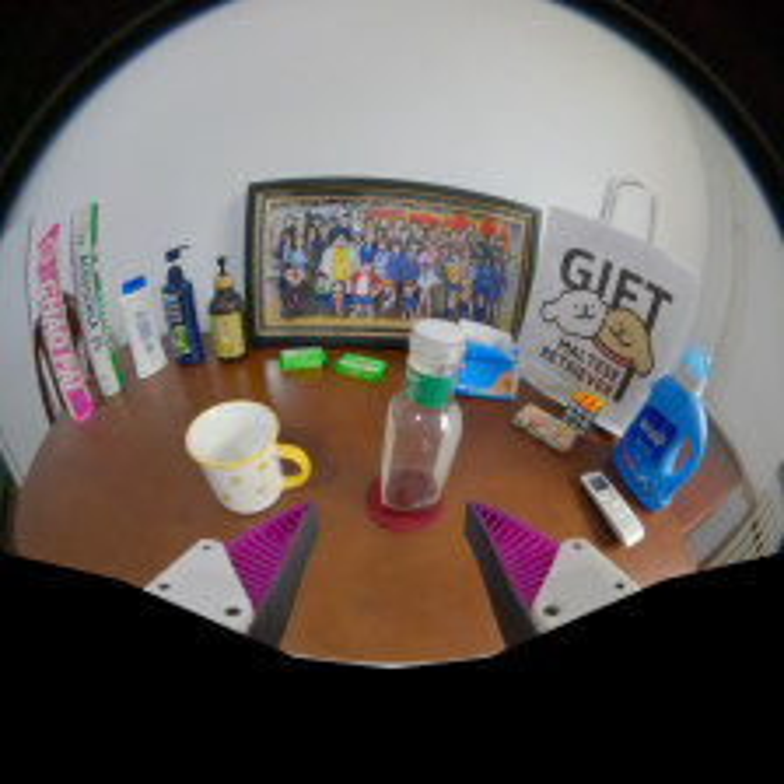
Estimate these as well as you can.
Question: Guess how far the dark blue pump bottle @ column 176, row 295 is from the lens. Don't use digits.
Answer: forty-two centimetres

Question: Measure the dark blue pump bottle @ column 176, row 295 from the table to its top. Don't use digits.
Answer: seventeen centimetres

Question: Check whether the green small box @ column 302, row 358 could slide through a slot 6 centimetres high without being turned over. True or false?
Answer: true

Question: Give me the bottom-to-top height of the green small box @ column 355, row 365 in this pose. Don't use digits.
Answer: two centimetres

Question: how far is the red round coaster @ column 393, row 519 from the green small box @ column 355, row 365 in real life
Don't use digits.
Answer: twenty-nine centimetres

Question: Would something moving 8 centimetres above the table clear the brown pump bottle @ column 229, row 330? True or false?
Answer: false

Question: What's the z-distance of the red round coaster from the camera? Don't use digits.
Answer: thirty centimetres

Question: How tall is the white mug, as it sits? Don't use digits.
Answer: nine centimetres

